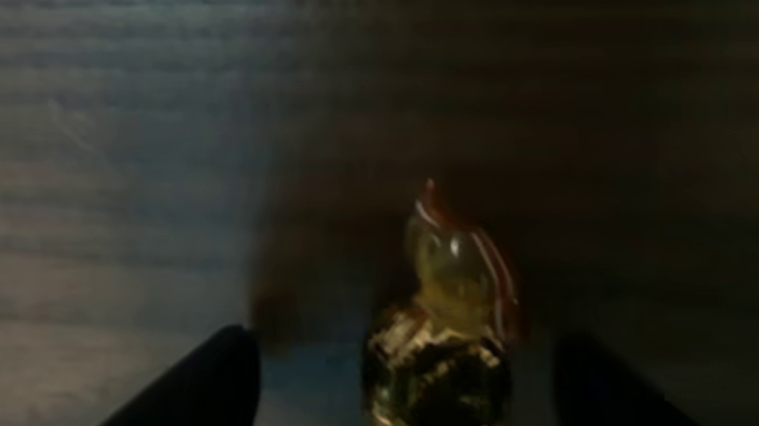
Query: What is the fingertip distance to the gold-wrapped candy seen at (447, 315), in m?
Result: 0.018 m.
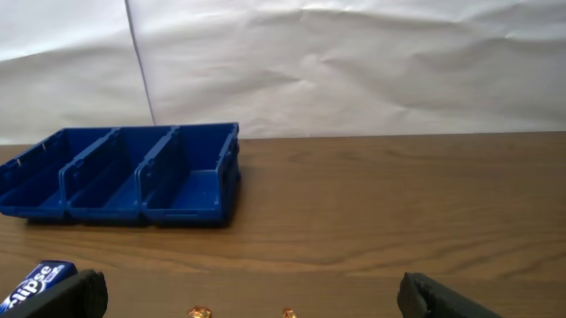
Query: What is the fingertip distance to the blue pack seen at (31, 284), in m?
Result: 0.304 m.
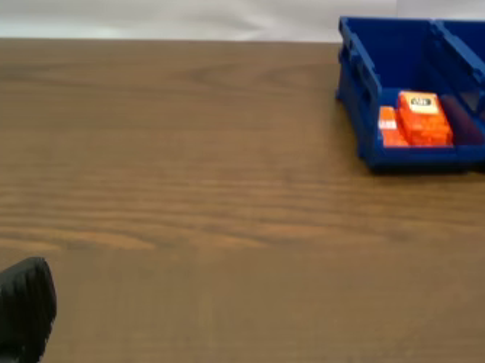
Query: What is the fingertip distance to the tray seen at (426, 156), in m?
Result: 0.301 m.
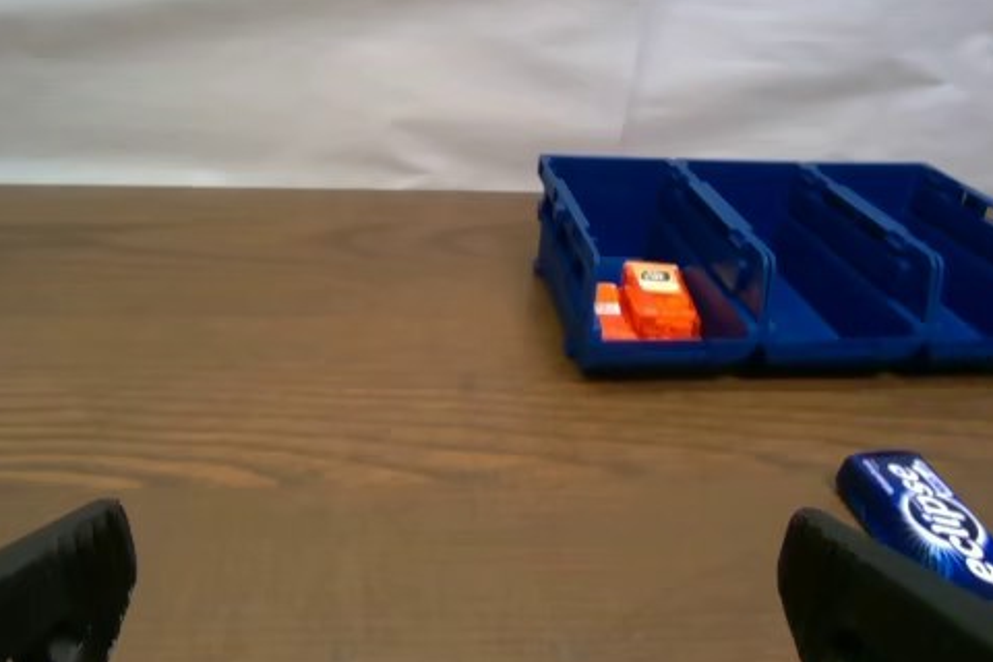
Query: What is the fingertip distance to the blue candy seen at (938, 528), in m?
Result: 0.280 m.
